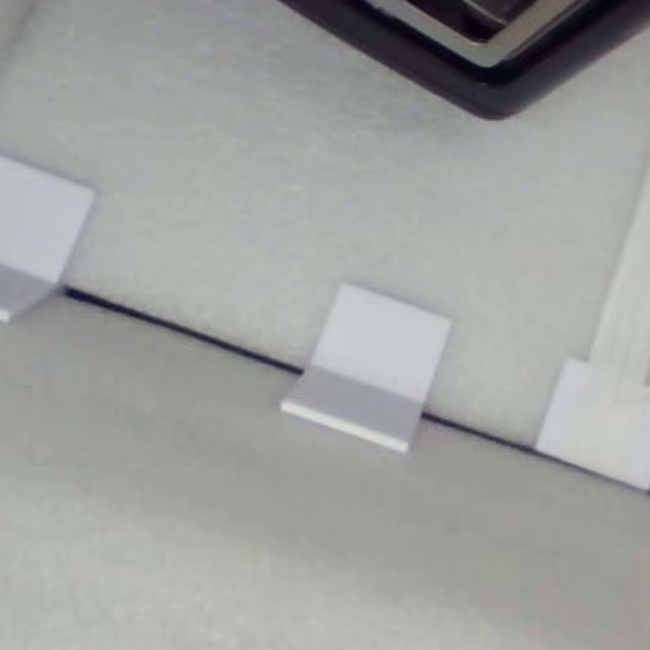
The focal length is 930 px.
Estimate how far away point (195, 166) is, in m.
0.61
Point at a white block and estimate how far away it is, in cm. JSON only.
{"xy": [357, 394], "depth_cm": 56.1}
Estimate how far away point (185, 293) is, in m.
0.59
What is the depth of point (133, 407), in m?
0.50
